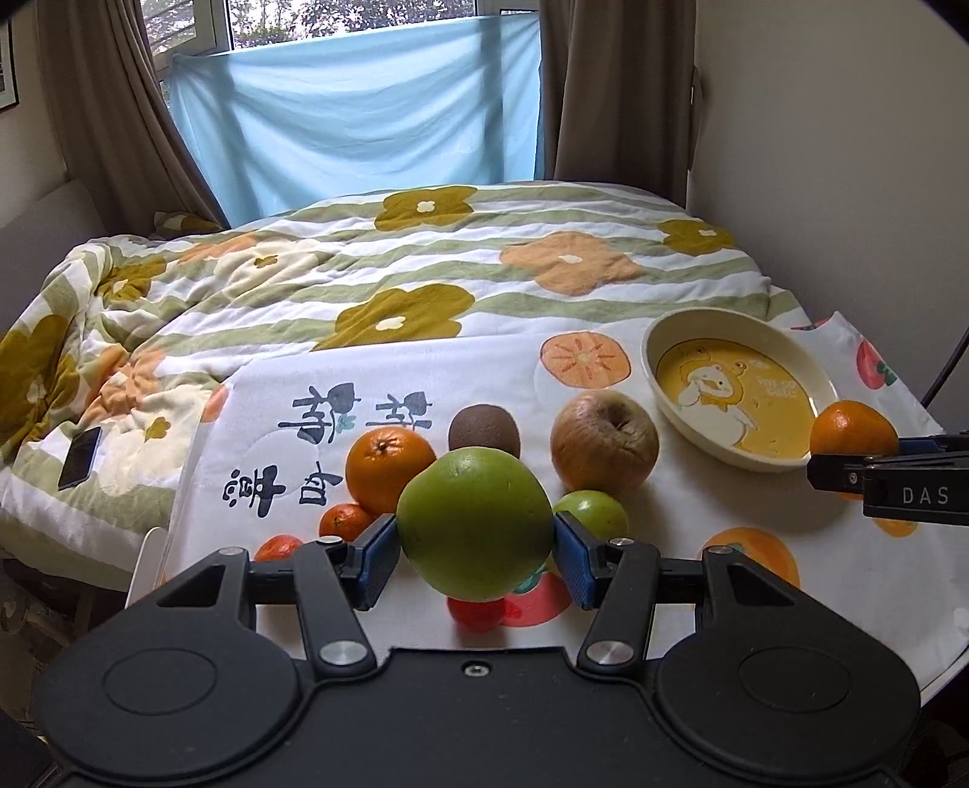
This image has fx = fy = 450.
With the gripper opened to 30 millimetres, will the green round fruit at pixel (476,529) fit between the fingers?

no

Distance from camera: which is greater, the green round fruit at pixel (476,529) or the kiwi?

the kiwi

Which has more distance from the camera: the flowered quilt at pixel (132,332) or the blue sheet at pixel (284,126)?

the blue sheet

